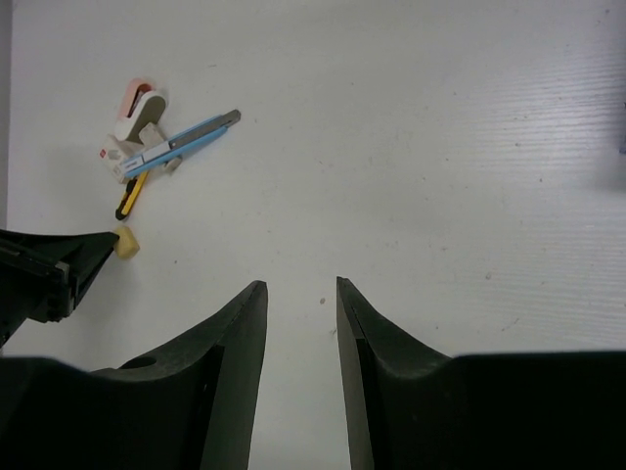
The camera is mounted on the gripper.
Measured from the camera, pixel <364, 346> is 0.083 meters away.
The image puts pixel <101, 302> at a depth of 0.461 meters.
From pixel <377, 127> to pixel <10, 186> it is 0.561 meters.
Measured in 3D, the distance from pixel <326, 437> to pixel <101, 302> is 0.314 meters.
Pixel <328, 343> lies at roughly 0.320 meters from the camera.
